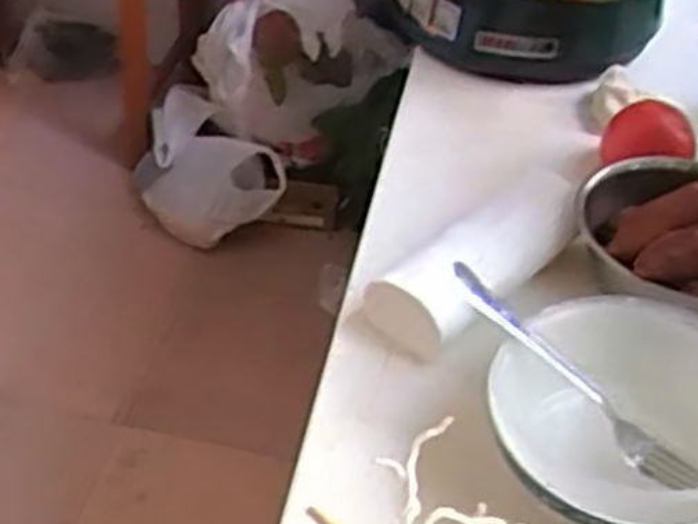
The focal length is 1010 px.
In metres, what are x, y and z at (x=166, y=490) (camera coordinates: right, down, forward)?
(-0.278, 0.347, 1.542)

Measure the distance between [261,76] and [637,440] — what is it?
1.610 meters

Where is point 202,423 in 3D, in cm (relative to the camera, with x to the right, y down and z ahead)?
(-23.8, 26.3, 164.6)

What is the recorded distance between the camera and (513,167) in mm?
797

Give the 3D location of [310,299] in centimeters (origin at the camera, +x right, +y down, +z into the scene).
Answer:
(-7.0, 6.8, 183.9)

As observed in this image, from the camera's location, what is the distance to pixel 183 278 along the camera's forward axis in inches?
76.31

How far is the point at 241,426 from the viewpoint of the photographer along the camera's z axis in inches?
64.07

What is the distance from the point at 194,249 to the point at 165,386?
37.0 cm

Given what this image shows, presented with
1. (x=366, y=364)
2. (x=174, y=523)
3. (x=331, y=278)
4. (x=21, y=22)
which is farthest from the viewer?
(x=21, y=22)

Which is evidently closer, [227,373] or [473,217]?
[473,217]

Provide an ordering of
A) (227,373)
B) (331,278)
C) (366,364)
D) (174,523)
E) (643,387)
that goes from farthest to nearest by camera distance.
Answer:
1. (331,278)
2. (227,373)
3. (174,523)
4. (366,364)
5. (643,387)

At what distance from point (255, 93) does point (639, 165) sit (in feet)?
4.628

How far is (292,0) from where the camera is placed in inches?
69.07

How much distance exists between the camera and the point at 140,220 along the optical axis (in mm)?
2052

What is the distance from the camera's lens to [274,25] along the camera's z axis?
1892 millimetres

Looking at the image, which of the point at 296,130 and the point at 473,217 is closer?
the point at 473,217

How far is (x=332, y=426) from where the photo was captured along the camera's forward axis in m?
0.607

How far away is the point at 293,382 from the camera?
5.546 ft

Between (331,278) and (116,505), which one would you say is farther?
(331,278)

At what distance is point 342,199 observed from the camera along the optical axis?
6.653 ft

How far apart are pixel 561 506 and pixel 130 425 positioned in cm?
123.3

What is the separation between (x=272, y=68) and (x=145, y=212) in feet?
1.267

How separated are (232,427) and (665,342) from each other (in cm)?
113.1
